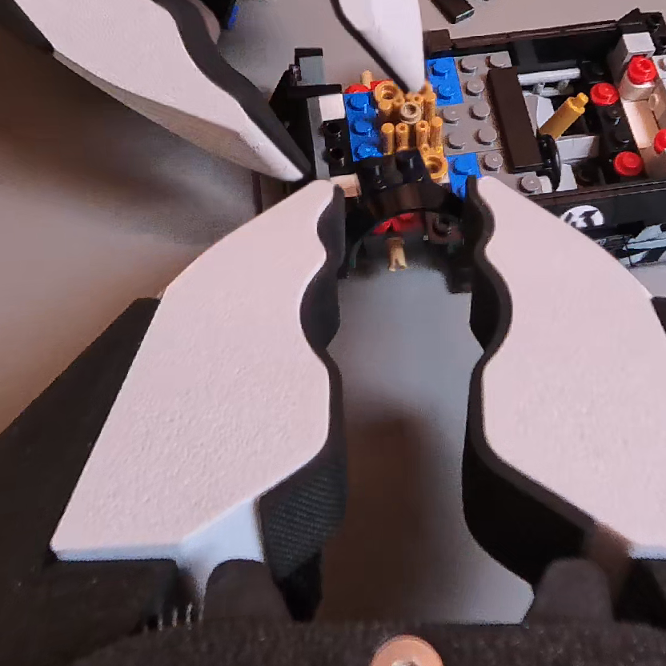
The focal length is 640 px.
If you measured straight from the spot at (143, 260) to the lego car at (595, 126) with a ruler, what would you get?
~5.3 inches
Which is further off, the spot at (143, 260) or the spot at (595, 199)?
the spot at (143, 260)
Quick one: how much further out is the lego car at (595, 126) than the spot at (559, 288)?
~3.1 inches
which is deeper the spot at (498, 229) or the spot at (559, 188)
the spot at (559, 188)
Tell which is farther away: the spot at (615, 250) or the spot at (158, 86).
the spot at (615, 250)
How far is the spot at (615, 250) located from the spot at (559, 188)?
~1.0 inches
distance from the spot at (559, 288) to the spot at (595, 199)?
~2.7 inches
